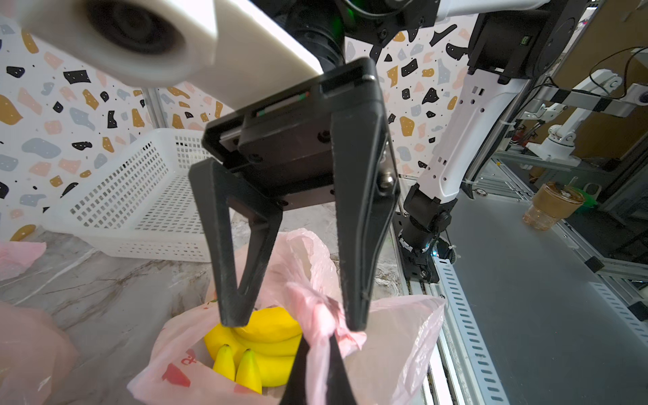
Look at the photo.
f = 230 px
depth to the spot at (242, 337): 28 cm
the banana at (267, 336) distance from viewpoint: 28 cm
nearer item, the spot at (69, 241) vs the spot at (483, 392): The spot at (483, 392)
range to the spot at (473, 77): 33 cm
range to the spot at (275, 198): 14 cm
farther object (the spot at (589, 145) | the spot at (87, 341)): The spot at (589, 145)
